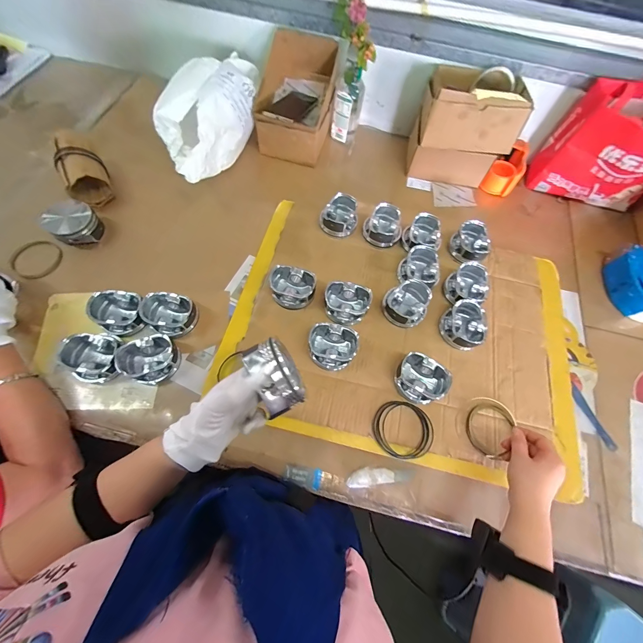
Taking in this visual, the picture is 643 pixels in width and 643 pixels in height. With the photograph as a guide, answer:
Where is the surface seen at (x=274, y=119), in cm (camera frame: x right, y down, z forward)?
(-10.5, -44.7, 64.0)

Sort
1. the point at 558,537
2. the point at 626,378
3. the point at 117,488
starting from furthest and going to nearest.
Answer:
the point at 626,378 → the point at 558,537 → the point at 117,488

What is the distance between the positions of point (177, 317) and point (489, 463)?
1.992ft

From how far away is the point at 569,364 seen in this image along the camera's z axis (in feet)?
1.85

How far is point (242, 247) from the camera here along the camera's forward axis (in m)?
0.77

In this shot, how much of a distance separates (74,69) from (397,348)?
3.527 feet

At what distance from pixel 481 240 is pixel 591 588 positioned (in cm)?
83.3

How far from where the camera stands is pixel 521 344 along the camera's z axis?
56.7 cm

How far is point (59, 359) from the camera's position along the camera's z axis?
459 millimetres

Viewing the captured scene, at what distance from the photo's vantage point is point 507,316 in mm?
588

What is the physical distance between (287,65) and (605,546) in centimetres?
115.5

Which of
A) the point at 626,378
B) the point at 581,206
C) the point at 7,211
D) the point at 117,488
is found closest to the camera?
the point at 117,488

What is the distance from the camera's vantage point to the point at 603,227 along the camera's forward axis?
2.322 feet

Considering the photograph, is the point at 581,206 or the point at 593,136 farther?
the point at 581,206

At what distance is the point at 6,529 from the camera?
0.831 feet

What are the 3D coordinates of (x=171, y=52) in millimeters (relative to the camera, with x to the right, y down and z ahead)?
(-401, -717, 772)

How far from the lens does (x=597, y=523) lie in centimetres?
46.1

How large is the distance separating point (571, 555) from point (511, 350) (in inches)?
12.82

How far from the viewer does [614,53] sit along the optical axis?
1.886ft

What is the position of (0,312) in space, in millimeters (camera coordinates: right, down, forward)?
(-477, -14, 430)

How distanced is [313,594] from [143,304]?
0.49m

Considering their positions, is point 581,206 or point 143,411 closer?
point 143,411

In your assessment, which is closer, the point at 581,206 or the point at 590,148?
the point at 590,148
